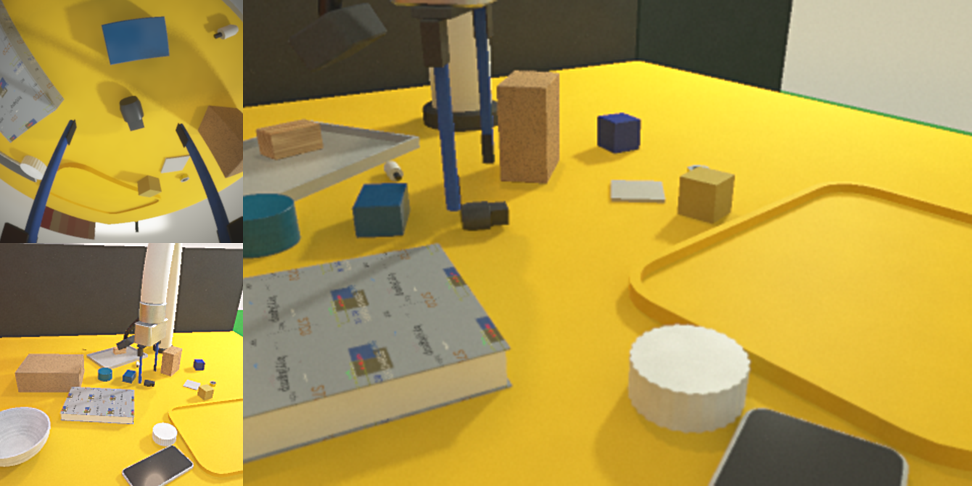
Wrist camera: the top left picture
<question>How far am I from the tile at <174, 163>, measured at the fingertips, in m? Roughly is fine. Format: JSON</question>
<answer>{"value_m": 0.15}</answer>
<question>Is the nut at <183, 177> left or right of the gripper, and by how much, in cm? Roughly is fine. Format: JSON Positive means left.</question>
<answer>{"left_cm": -13}</answer>
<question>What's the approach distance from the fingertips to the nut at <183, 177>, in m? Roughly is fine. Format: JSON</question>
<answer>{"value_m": 0.03}</answer>
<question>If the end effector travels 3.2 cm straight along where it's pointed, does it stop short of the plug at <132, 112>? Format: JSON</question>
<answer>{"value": false}</answer>
